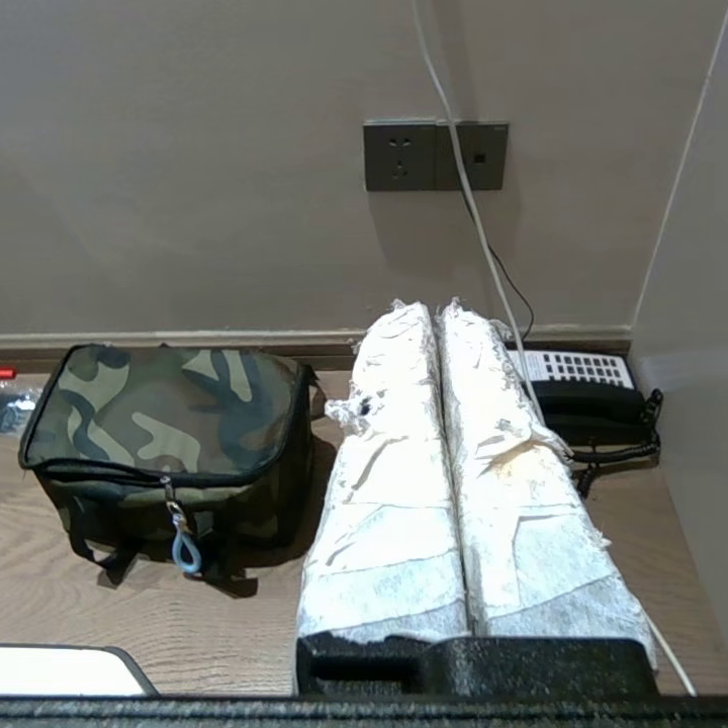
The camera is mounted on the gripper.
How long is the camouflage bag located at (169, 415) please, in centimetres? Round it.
35 cm.

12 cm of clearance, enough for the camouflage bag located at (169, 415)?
No.

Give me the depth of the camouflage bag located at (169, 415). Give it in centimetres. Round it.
78 cm.

